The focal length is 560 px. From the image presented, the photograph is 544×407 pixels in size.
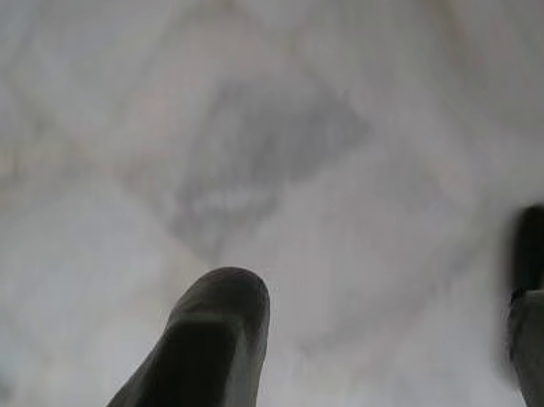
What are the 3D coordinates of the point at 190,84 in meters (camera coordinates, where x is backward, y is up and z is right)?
(-0.670, 0.136, -0.091)

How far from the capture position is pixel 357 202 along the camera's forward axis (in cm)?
62.5

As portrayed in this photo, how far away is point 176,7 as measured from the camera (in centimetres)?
67.3

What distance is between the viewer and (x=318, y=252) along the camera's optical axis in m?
0.637

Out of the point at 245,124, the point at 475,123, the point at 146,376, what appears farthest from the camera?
the point at 245,124

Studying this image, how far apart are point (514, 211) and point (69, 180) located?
52.3 cm

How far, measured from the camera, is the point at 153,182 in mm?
684

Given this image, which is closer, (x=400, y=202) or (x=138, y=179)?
(x=400, y=202)

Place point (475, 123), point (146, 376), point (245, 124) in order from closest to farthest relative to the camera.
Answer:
point (146, 376), point (475, 123), point (245, 124)

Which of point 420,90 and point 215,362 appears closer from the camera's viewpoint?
point 215,362

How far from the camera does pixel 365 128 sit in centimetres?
62.1

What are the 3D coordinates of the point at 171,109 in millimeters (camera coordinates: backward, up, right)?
(-677, 108, -114)

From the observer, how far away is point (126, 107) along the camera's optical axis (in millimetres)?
693

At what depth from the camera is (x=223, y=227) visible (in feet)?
2.178

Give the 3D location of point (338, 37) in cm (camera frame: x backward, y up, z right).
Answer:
(-62.6, 18.2, 7.4)

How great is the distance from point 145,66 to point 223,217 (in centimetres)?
19.9

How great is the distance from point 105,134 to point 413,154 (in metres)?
0.365

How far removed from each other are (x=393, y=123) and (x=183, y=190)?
0.253 metres

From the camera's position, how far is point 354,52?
622mm

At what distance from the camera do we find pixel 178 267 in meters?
0.679

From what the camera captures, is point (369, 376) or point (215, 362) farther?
point (369, 376)

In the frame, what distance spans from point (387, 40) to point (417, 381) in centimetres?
38.0

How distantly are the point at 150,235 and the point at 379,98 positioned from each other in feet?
1.019
